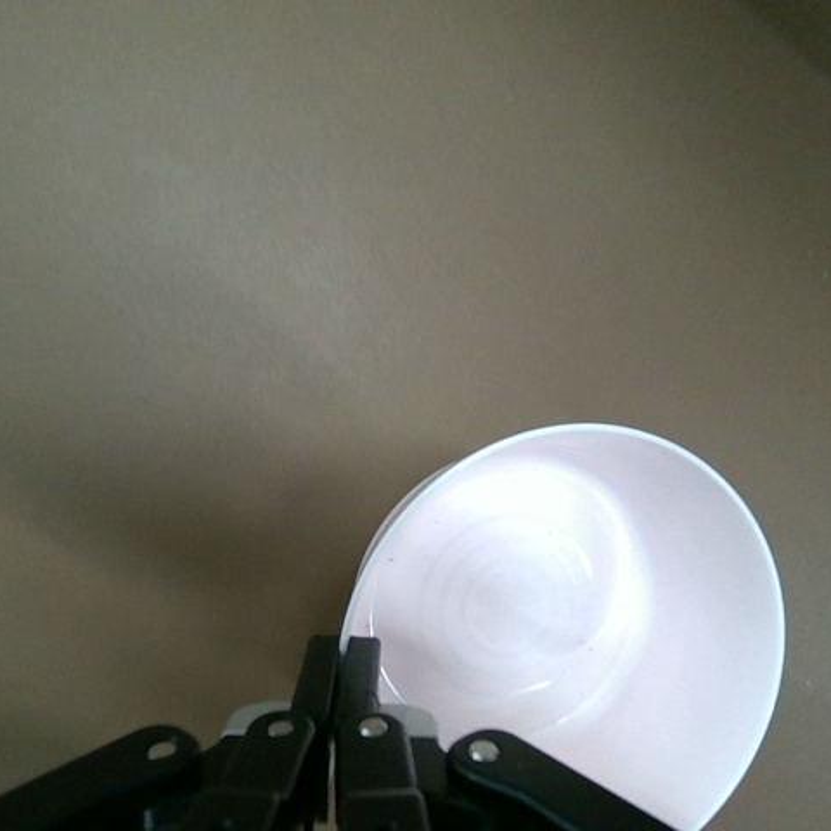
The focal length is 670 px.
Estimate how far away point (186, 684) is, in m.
0.279
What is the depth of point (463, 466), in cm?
18.0
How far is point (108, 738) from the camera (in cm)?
27.4
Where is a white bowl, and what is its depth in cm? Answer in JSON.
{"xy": [570, 592], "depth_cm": 20.6}
